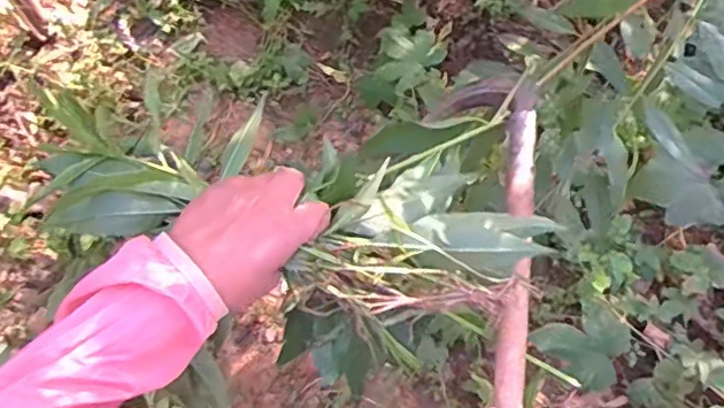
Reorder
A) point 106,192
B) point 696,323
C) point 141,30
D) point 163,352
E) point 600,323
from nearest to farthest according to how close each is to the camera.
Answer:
point 163,352, point 106,192, point 600,323, point 696,323, point 141,30

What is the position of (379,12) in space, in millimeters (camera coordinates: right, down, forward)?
(45, -481, 1639)

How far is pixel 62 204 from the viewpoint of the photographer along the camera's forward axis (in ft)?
1.660

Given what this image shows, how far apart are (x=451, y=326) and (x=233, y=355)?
1.566 ft

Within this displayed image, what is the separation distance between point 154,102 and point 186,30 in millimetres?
203

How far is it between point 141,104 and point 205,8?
0.291m

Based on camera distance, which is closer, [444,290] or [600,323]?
[444,290]

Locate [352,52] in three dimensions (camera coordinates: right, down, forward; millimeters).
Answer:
(-25, -388, 1672)

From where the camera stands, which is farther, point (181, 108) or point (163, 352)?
point (181, 108)

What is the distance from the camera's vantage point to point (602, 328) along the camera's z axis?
4.023ft

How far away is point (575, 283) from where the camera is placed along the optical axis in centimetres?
140.9

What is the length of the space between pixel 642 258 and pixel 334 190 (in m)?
1.110

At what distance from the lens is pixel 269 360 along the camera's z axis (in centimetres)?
141.0

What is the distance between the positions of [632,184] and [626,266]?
180mm

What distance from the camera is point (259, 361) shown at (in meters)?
1.412

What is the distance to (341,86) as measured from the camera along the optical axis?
5.367 feet

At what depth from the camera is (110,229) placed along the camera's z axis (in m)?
0.502

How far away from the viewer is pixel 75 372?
41.7 centimetres

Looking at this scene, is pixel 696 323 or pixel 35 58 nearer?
pixel 696 323

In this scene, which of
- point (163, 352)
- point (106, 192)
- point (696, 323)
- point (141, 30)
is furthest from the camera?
point (141, 30)

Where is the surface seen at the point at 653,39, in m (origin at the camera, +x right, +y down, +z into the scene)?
(0.361, -0.204, 0.802)

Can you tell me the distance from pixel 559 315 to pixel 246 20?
1072mm

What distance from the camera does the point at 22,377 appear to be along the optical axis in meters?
0.420
